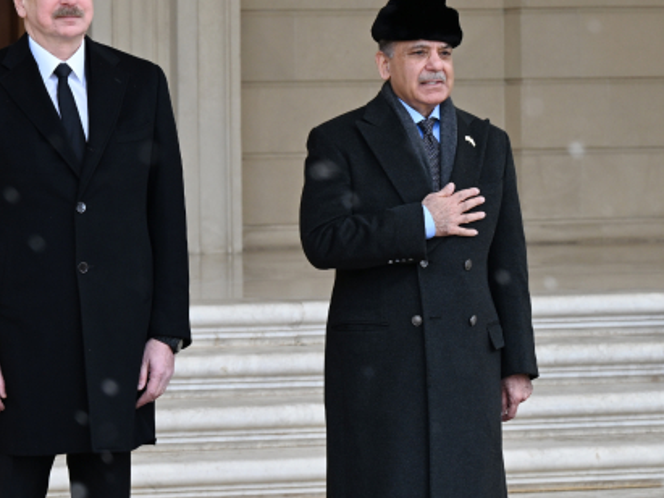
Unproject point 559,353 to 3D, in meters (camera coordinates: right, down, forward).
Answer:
(0.82, 0.38, 15.18)

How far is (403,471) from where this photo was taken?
28.7ft

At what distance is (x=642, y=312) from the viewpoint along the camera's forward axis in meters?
15.9

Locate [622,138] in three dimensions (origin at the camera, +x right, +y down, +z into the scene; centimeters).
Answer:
(164, -62, 2365)

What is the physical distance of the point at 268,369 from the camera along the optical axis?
1472cm

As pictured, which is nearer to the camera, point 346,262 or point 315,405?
point 346,262

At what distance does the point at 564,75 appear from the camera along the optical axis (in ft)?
76.4

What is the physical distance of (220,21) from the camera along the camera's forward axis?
2149 cm

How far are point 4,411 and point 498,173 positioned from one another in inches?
50.7

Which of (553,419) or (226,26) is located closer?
(553,419)

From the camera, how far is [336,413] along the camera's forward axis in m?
9.05

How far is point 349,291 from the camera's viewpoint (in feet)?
29.7

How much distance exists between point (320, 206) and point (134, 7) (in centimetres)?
1219

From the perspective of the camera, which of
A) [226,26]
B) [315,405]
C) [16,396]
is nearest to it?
[16,396]

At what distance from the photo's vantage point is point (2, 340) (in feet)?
28.2

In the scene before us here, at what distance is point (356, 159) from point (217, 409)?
201 inches

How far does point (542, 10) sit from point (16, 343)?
14778 mm

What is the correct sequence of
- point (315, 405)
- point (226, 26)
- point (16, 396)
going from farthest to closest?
point (226, 26) > point (315, 405) > point (16, 396)

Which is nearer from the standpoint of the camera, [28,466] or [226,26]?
[28,466]

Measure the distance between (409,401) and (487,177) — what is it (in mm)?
558

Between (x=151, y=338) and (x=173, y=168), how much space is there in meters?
0.40

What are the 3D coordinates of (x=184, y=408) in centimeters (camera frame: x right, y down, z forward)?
(-50, 54, 1413)

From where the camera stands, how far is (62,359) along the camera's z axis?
28.0ft
